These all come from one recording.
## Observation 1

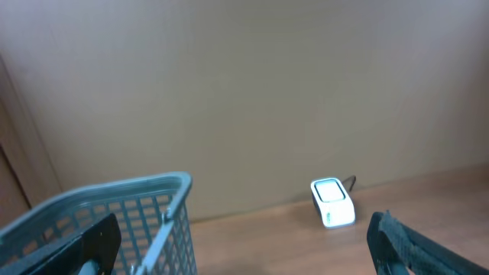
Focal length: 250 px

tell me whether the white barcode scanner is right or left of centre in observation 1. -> right
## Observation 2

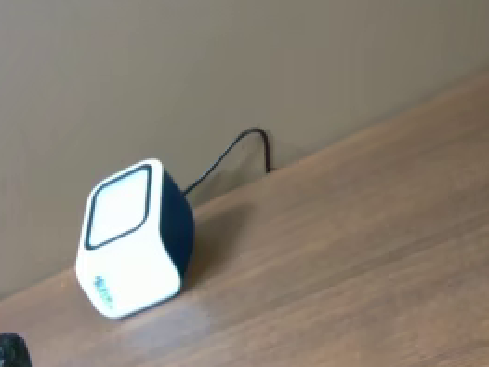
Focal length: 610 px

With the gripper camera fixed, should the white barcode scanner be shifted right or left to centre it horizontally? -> right
